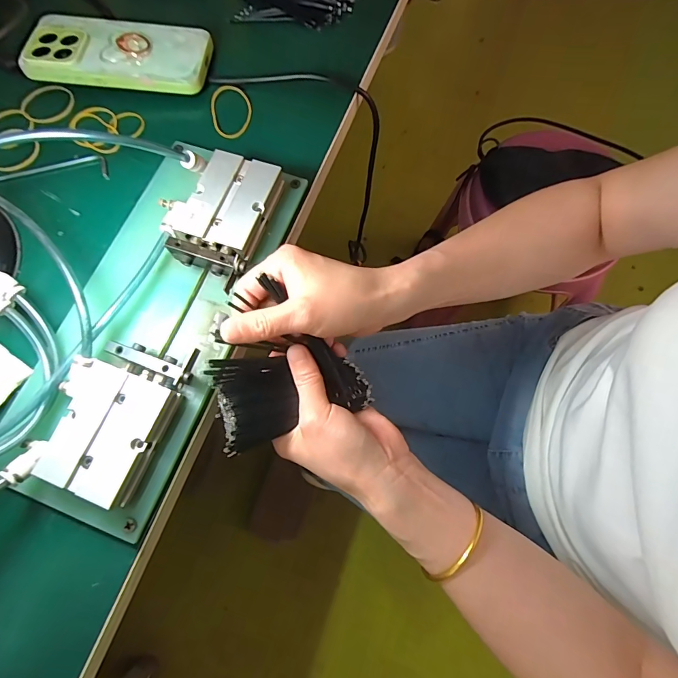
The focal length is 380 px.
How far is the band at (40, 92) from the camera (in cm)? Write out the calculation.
Edges: (20, 104), (74, 104)
Physical span across the line of sight ≈ 4.9 cm
Span in the image = 74 - 20 = 54 px
Depth = focal length · physical span / span in the image = 380 · 4.9 / 54 = 34.5 cm
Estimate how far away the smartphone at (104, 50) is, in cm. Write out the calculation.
Edges: (23, 47), (210, 64)
Physical span across the line of sight ≈ 16.7 cm
Span in the image = √((210 - 23)² + (64 - 47)²) = 188 px
Depth = focal length · physical span / span in the image = 380 · 16.7 / 188 = 33.8 cm
